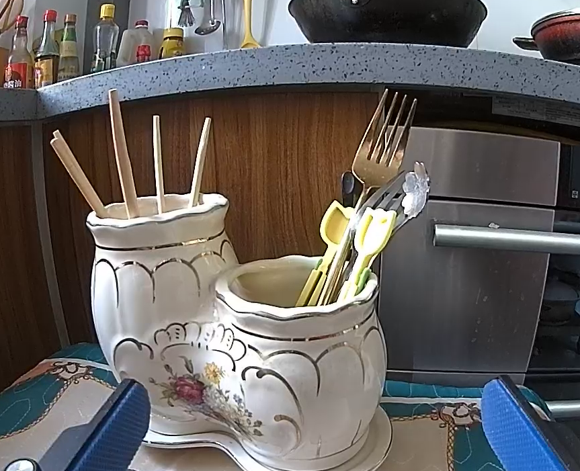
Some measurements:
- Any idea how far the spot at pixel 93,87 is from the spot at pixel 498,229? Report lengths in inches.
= 19.3
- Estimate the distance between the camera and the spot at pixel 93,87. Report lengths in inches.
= 17.6
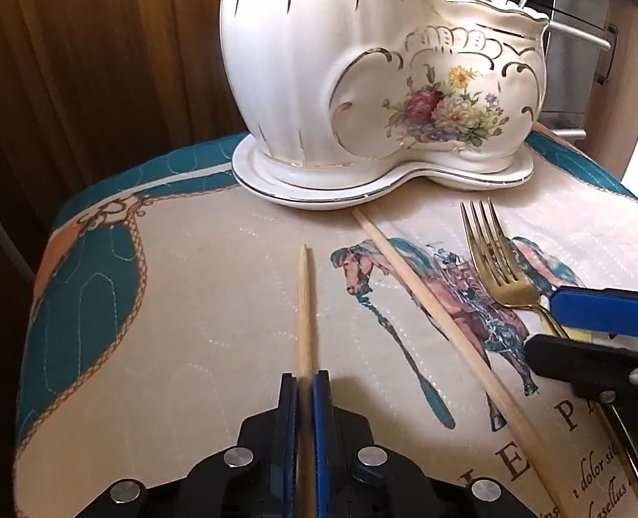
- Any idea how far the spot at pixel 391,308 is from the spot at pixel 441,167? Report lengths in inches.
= 3.5
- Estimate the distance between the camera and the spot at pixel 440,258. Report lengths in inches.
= 6.7
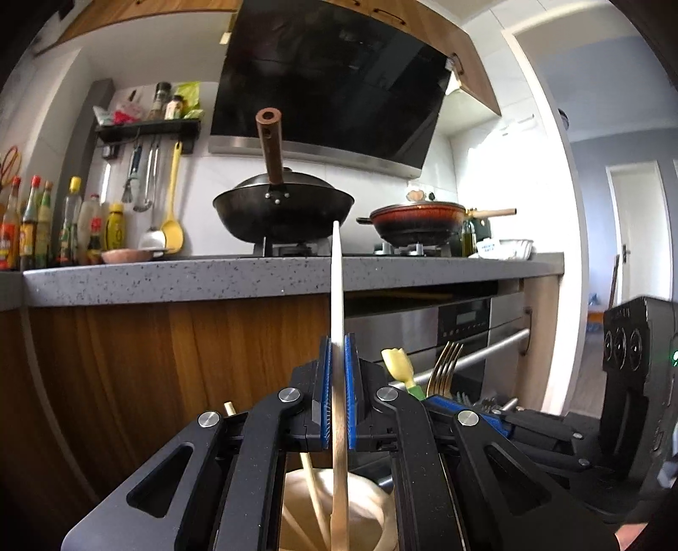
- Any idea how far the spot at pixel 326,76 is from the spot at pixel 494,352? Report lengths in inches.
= 37.8
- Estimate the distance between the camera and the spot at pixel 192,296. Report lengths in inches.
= 9.7
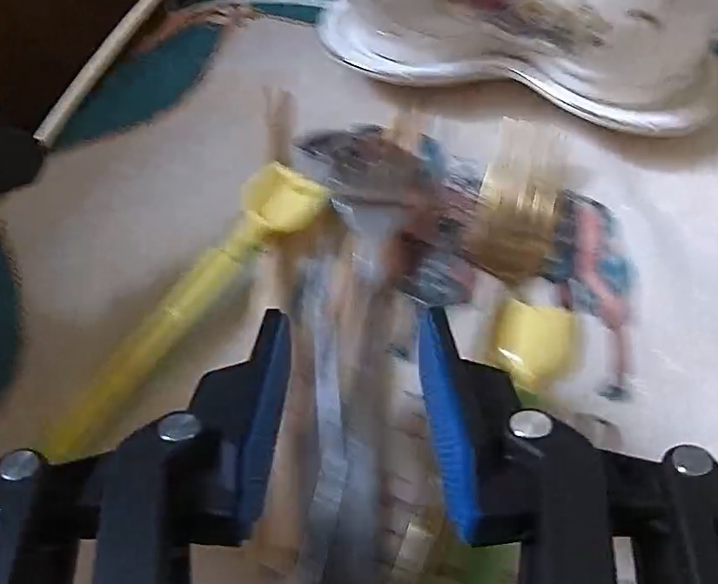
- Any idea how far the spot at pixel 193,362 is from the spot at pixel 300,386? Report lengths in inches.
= 1.5
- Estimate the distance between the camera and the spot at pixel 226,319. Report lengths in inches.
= 7.0
